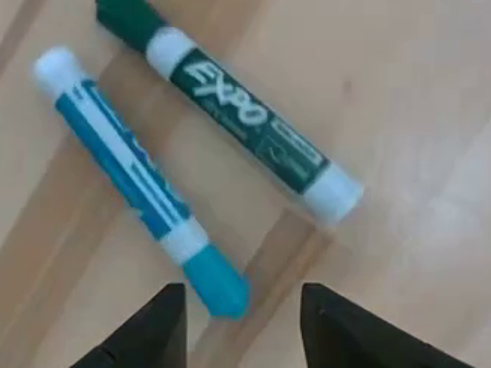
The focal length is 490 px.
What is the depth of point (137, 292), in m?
0.20
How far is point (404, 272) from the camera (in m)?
0.18
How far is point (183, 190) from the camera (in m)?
0.19
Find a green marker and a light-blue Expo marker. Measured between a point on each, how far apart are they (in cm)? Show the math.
Green marker: at (301, 165), depth ≈ 16.8 cm
Light-blue Expo marker: at (63, 80), depth ≈ 17.6 cm
Gap across the image ≈ 9.0 cm
Depth gap = 17.6 − 16.8 = 0.8 cm
Distance = √(gap across the image² + depth gap²) = √(9.0² + 0.8²) = 9.0 cm
